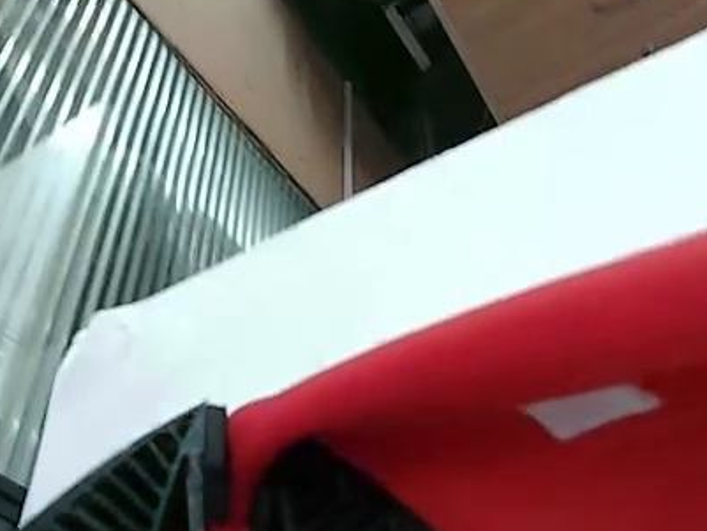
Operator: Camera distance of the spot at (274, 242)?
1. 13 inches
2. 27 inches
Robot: 2
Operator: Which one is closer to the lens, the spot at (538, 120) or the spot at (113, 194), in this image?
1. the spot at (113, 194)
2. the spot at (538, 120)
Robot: 2
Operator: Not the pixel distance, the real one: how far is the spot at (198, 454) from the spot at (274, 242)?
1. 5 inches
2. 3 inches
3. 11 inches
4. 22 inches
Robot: 4
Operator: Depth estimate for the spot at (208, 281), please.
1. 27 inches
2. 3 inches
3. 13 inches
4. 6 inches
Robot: 1
